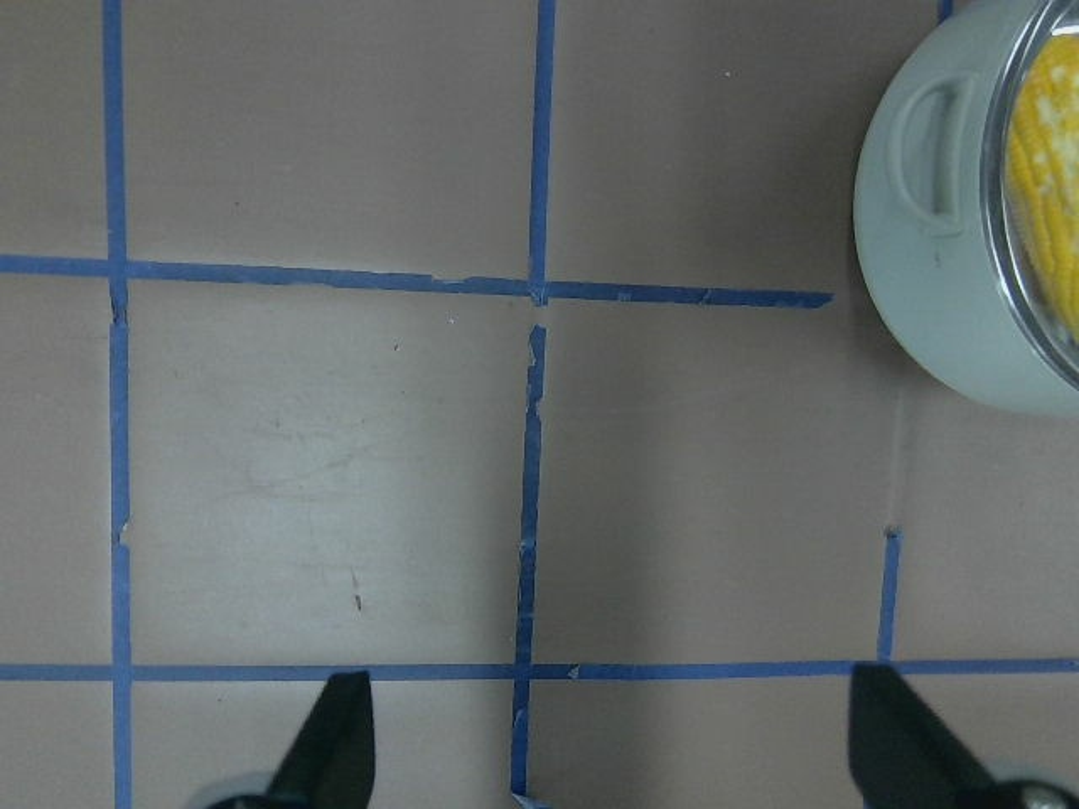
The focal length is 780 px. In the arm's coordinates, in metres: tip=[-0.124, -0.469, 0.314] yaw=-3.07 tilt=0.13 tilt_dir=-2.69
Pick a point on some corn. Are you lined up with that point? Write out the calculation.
Corn: at (1042, 135)
Spot straight below the gripper: (508, 468)
Offset right in the image: about 0.268 m
Offset up in the image: about 0.174 m
Image right, in the arm's axes = (cos(yaw), sin(yaw)) = (cos(-3.07), sin(-3.07)) = (-0.997, -0.072)
Image up, in the arm's axes = (-sin(yaw), cos(yaw)) = (0.072, -0.997)
Move = offset right * image right + offset up * image up = 0.268 * (-0.997, -0.072) + 0.174 * (0.072, -0.997) = (-0.255, -0.193) m
Target = tip + move = (-0.124, -0.469) + (-0.255, -0.193) = (-0.379, -0.662) m
Distance to move = sqrt((-0.255)^2 + (-0.193)^2) = 0.320 m
Lined up (within 0.02 m)? 0.320 >= 0.02, so no
